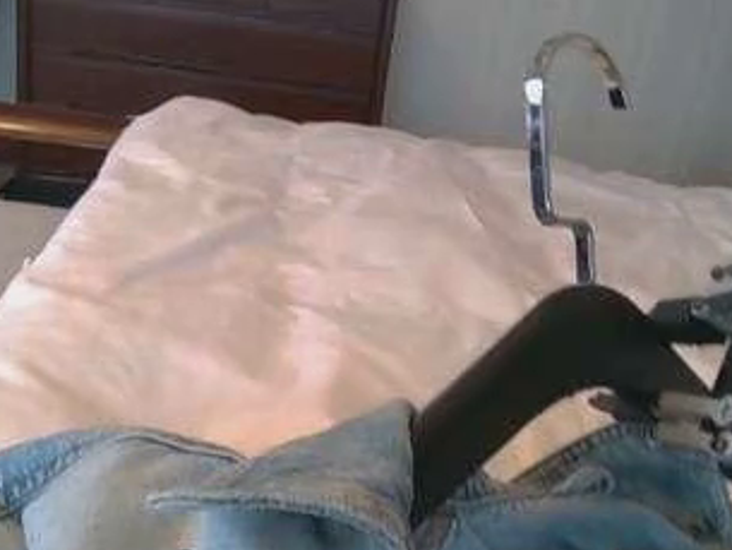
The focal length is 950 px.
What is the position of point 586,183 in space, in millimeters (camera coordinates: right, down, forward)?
(351, -143, 1529)

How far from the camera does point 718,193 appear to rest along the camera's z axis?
172.1 centimetres

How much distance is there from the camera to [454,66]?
141.30 inches

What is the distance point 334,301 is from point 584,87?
304.5 cm

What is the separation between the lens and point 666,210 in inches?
58.55

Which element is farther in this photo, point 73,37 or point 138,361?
point 73,37

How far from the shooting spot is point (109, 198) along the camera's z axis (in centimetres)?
100.5

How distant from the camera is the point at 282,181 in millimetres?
1233

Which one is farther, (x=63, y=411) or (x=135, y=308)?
(x=135, y=308)

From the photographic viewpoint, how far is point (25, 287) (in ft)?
2.450

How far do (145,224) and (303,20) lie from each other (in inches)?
86.48

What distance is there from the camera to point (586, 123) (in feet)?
12.150

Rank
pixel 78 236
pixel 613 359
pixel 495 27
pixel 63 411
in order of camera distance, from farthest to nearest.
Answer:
1. pixel 495 27
2. pixel 78 236
3. pixel 63 411
4. pixel 613 359

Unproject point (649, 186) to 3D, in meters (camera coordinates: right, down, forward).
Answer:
(0.488, -0.151, 1.658)

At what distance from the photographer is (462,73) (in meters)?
3.598

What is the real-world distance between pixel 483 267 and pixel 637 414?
0.571 meters

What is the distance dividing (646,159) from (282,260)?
10.204 ft

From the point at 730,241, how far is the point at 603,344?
1.075 metres

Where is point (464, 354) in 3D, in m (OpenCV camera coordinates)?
(0.077, 0.063, 0.743)

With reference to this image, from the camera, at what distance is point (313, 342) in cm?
71.1

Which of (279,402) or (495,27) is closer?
(279,402)

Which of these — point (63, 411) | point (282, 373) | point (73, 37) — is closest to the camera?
point (63, 411)

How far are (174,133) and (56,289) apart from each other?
61.5 centimetres
